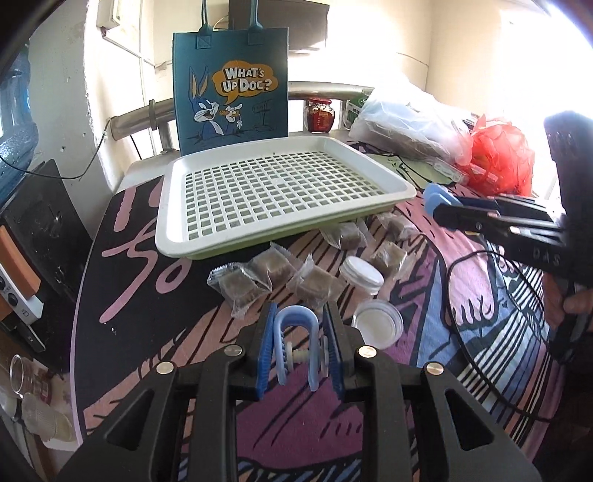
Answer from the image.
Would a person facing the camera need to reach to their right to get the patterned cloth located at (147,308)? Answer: yes
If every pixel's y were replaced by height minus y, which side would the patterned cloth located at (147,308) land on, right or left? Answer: left
